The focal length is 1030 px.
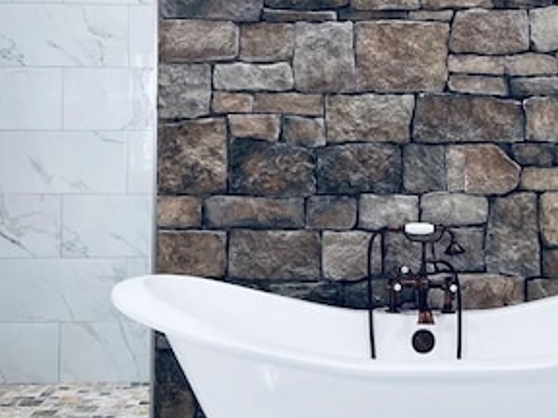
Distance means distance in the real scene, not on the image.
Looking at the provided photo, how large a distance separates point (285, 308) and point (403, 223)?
45cm

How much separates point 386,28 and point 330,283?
794 mm

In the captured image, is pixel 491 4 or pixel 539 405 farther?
pixel 491 4

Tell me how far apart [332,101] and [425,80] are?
0.29 metres

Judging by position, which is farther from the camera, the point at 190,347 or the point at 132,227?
the point at 132,227

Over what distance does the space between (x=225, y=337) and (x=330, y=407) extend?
0.27m

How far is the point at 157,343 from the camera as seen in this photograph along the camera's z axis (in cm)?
314

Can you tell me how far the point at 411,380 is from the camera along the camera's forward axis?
2.20 meters

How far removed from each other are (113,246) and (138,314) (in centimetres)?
92

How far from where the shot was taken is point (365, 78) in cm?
310

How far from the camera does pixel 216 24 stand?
10.2ft

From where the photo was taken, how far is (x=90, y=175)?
3244 millimetres

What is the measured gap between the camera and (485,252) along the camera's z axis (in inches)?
123

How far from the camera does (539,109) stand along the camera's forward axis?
309 centimetres

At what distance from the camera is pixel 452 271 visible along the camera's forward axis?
2979 millimetres

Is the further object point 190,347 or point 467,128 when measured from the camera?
point 467,128

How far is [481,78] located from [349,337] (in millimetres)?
878

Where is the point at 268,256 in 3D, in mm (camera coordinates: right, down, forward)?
(-30, 141, 3136)

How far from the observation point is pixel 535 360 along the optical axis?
7.23ft

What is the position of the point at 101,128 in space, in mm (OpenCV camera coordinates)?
(-541, -249, 3229)

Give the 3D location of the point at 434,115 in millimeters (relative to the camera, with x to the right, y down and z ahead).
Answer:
(474, -285, 3101)
